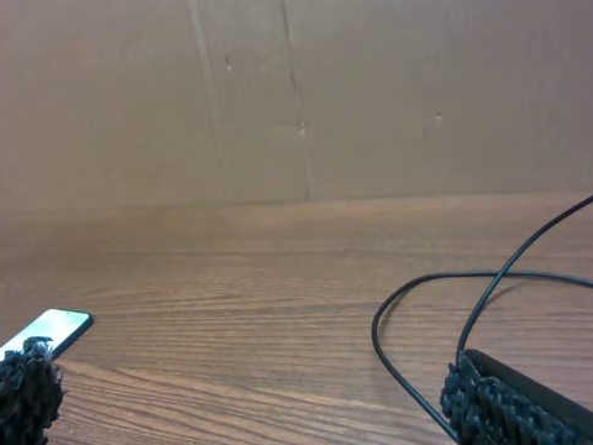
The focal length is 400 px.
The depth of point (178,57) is 61.2 cm.
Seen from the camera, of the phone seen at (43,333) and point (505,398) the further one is the phone seen at (43,333).
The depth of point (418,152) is 58.4 cm.
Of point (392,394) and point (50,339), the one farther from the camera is point (50,339).
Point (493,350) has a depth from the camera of 33.1 cm.
